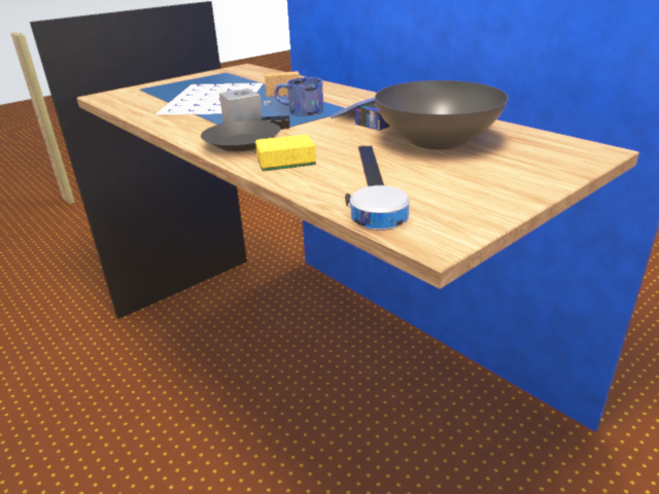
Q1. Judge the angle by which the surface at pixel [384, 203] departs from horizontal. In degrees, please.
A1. 1°

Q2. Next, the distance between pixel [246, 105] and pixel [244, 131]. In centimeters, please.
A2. 7 cm

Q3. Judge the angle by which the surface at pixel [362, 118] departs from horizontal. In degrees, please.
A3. 90°

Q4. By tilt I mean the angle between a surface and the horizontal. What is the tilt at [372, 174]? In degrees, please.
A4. 1°

